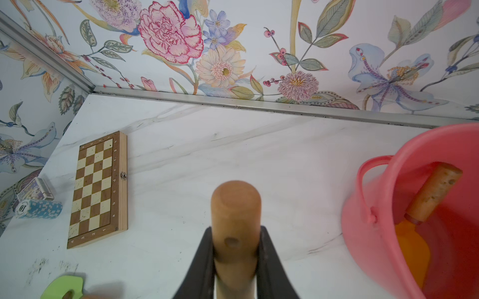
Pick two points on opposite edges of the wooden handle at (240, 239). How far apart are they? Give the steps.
Actual size ≈ 2.1 cm
Edges: (212, 239), (259, 239)
Apparent size = 259 - 212 = 47 px
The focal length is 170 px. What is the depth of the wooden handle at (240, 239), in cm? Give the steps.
Depth = focal length × actual size / apparent size = 170 × 2.1 / 47 = 7.6 cm
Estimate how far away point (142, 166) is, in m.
0.435
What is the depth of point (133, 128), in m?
0.489
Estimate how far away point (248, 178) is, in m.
0.372
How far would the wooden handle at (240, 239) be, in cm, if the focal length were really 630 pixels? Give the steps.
Depth = focal length × actual size / apparent size = 630 × 2.1 / 47 = 28.1 cm
